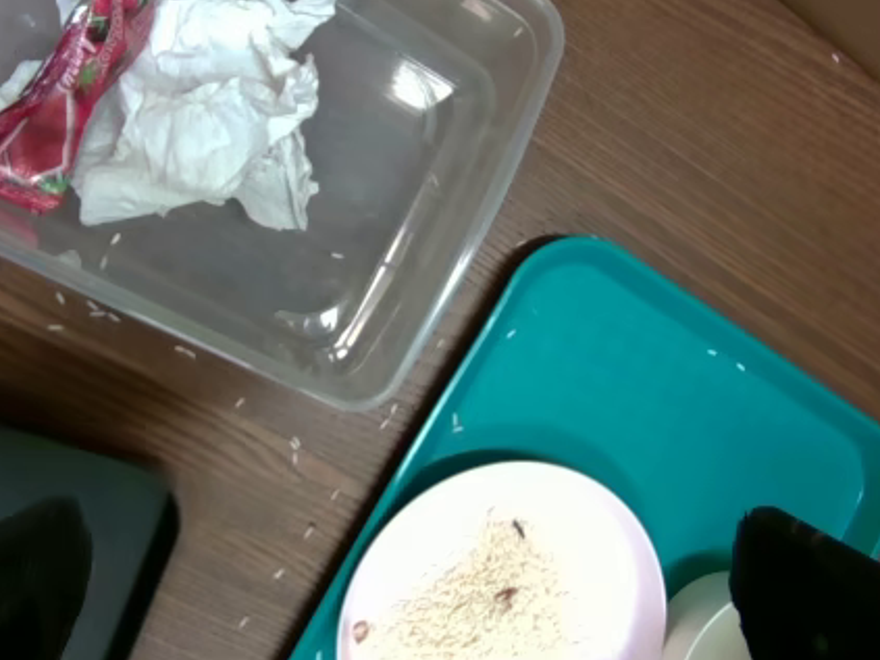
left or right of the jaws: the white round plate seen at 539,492 right
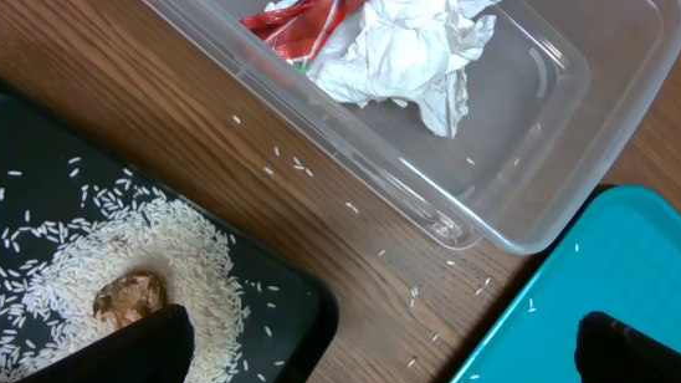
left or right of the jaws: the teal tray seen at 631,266 right
